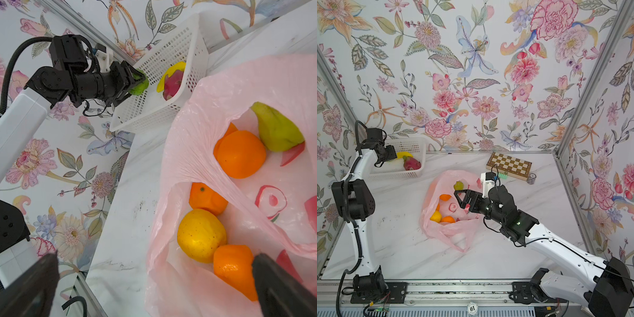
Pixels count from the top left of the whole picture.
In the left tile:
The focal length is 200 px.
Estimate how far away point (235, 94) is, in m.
0.20
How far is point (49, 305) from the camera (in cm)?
8.8
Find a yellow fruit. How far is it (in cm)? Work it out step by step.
Pixel: (201, 235)
Opposite edges: (186, 254), (215, 216)
Apparent size = √((215 - 186)² + (254 - 216)²) = 48 px
Physical size ≈ 7.4 cm
Depth = focal length × physical size / apparent size = 200 × 7.4 / 48 = 30.8 cm
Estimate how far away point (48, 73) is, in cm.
36.8
